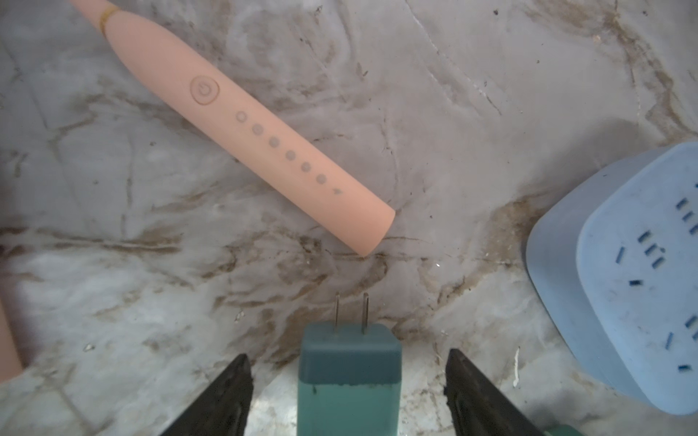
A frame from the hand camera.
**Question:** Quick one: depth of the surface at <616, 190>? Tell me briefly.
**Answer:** Depth: 11cm.

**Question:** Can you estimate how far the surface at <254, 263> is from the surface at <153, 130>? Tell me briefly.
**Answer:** About 7cm, straight-line.

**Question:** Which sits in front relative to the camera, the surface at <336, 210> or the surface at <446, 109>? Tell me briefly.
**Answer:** The surface at <336, 210>, it seems.

